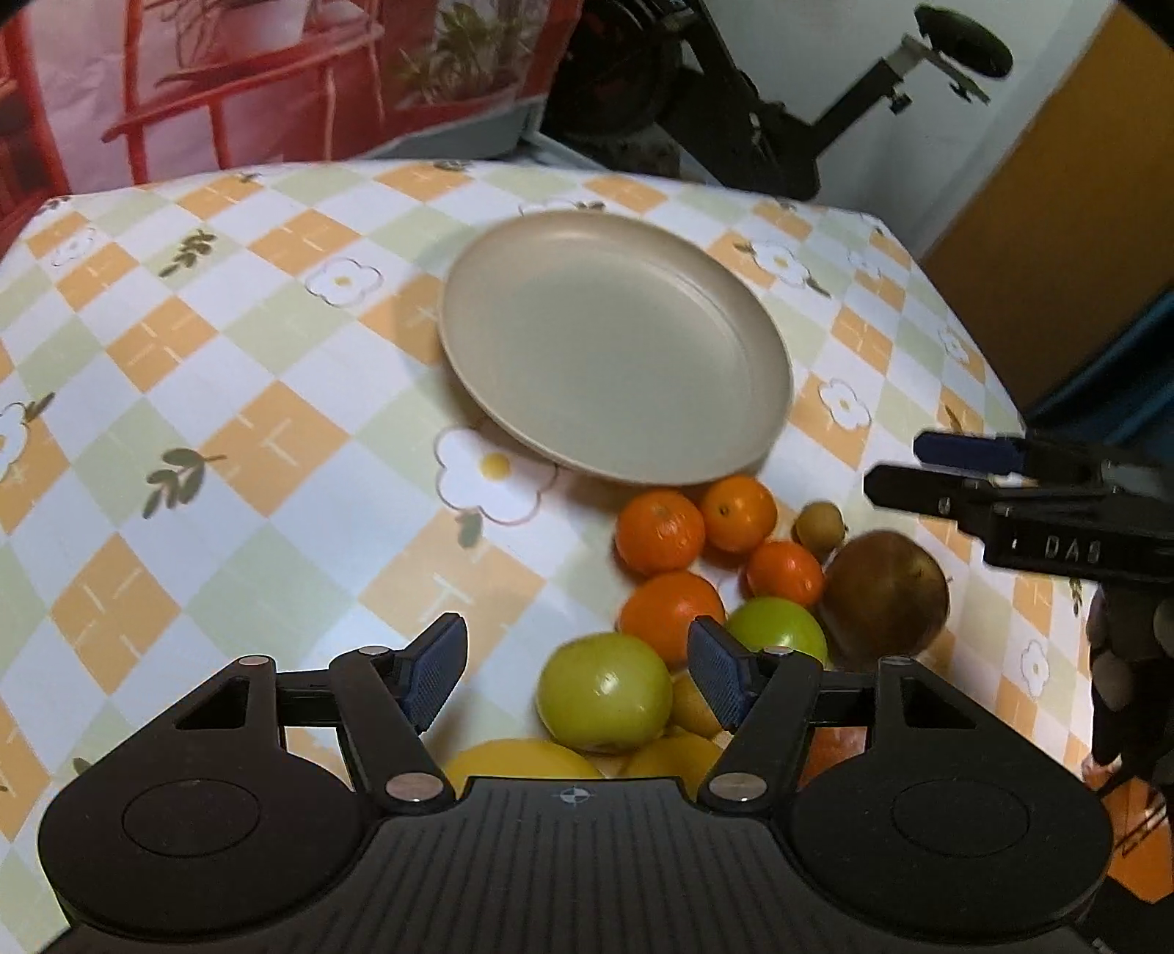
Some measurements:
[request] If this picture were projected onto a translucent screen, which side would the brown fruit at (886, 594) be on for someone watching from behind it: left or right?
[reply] left
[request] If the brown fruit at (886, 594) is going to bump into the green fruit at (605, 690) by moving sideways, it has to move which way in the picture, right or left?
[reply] left
